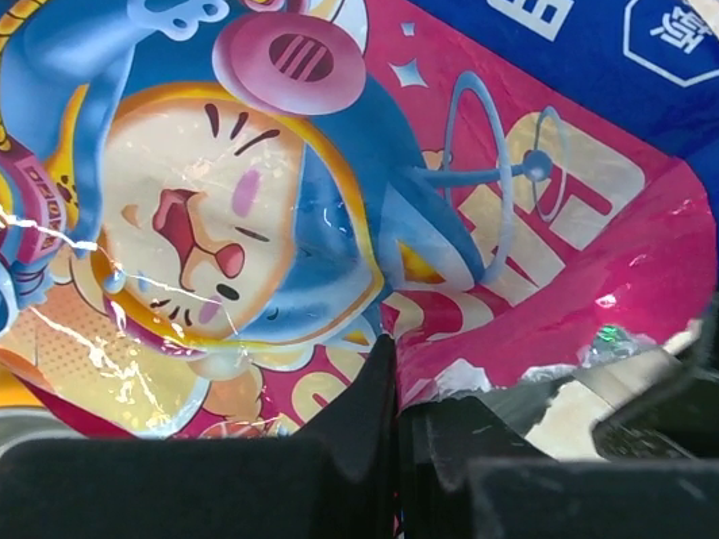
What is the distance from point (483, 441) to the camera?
79 mm

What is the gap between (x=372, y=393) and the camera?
0.101m

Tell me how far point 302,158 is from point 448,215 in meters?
0.032

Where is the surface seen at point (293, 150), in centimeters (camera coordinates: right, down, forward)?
(-1.3, -2.4, 12.2)

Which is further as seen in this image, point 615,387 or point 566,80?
point 615,387

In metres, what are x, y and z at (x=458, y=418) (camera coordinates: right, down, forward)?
(0.015, 0.023, 0.088)

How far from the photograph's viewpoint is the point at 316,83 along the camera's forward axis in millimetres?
121

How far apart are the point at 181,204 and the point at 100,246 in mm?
20

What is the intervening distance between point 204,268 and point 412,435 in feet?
0.206

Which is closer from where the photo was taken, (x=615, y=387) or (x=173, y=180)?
(x=173, y=180)

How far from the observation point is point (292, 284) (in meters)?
0.124

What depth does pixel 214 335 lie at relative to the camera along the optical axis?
0.127 metres

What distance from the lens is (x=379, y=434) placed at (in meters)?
0.083

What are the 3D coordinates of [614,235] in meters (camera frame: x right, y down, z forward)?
(0.052, -0.007, 0.115)

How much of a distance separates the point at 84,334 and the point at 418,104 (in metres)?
0.086

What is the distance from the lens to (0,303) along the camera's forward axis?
0.132 meters

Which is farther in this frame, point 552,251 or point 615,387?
point 615,387

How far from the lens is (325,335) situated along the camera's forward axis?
123 mm

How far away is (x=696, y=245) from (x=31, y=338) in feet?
0.462

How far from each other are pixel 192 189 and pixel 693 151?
0.335ft

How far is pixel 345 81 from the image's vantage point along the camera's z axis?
0.394 ft
